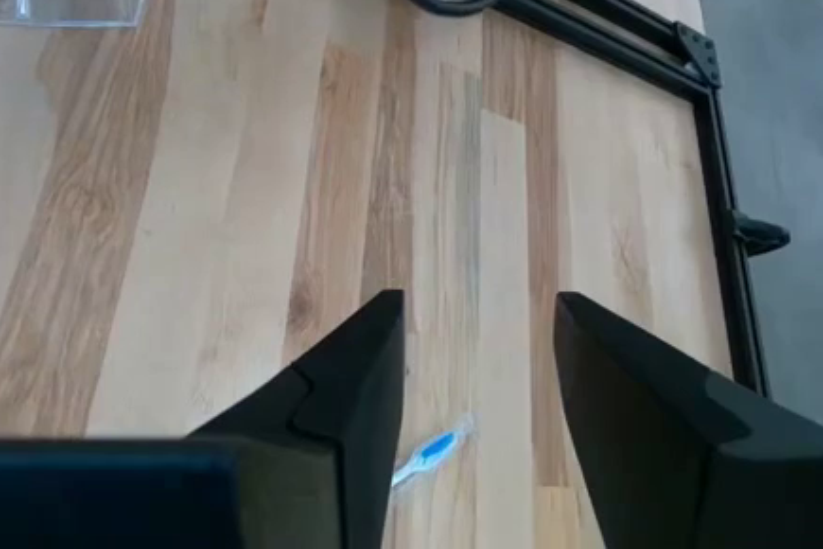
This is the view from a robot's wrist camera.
1. In the approach direction, what's the distance between the fingertips and the toothbrush located at <428, 457>?
19.2 centimetres.
2. vertical gripper-frame offset to the toothbrush located at <428, 457>?
Down by 20.7 centimetres.
3. In the left-right direction, how far is the toothbrush located at <428, 457> from the fingers?
Left by 0.7 centimetres.
